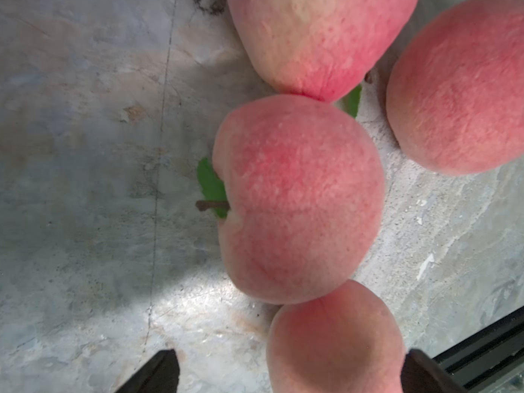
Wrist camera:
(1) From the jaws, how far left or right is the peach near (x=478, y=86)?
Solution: 7.9 centimeters to the right.
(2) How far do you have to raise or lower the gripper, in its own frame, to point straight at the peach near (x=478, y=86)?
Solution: 8.6 centimeters up.
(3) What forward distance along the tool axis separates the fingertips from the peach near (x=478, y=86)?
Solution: 5.5 centimeters.
